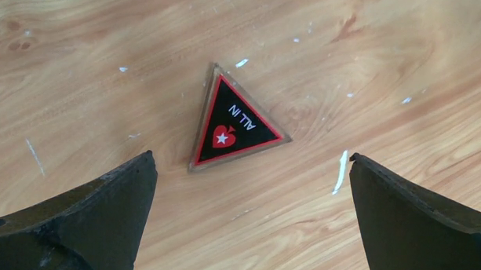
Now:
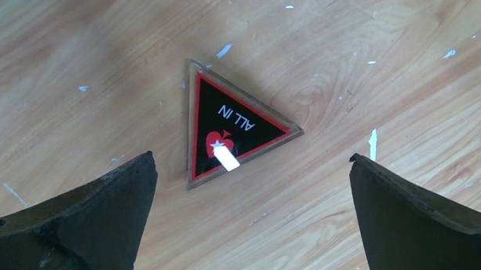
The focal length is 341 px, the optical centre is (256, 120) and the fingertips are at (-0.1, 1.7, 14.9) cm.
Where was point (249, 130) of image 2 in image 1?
[250, 129]
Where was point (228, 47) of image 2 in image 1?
[245, 61]
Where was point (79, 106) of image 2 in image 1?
[115, 83]
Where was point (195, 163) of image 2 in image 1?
[200, 151]
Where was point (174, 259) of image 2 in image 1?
[158, 242]
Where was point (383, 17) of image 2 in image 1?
[362, 62]
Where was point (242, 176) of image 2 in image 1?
[235, 171]
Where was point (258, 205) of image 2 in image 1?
[243, 201]
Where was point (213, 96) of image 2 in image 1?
[228, 95]
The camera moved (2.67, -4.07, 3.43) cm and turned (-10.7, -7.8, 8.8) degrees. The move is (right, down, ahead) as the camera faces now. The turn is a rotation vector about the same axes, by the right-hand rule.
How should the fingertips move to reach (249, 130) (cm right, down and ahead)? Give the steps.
In image 1: (250, 129)
Lens distortion: small
Corrected for the turn = (250, 129) rotated by (10.7, 7.8, -8.8) degrees = (293, 62)
Disparity in y = 62 - 130 = -68 px
Pixels from centre = 62 - 120 = -58 px
Depth = (focal length * move down - pixels from centre * move ahead) / disparity = (341 * (-4.07) - (-58) * 3.43) / (-68) = (-1387.87 - (-198.94)) / (-68) = -1188.93 / (-68) = 17.5 cm
Right of the camera = (x - centre x) * depth / focal length = (249 - 256) * 17.5 / 341 = -0.4 cm
Down from the camera = (y - centre y) * depth / focal length = (130 - 120) * 17.5 / 341 = 0.5 cm
From the fingertips = (right, down, depth) - fingertips = (-0.4, 0.5, 17.5) - (-0.1, 1.7, 14.9) = (-0.3, -1.2, 2.6) cm
Between the fingers? no
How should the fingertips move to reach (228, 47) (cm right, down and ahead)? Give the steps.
In image 1: (245, 61)
Lens distortion: small
Corrected for the turn = (245, 61) rotated by (10.7, 7.8, -8.8) degrees = (278, -9)
Disparity in y = -9 - 47 = -56 px
Pixels from centre = -9 - 120 = -129 px
Depth = (focal length * move down - pixels from centre * move ahead) / disparity = (341 * (-4.07) - (-129) * 3.43) / (-56) = (-1387.87 - (-442.47)) / (-56) = -945.4 / (-56) = 16.9 cm
Right of the camera = (x - centre x) * depth / focal length = (228 - 256) * 16.9 / 341 = -1.4 cm
Down from the camera = (y - centre y) * depth / focal length = (47 - 120) * 16.9 / 341 = -3.6 cm
From the fingertips = (right, down, depth) - fingertips = (-1.4, -3.6, 16.9) - (-0.1, 1.7, 14.9) = (-1.3, -5.3, 2.0) cm
Between the fingers? no
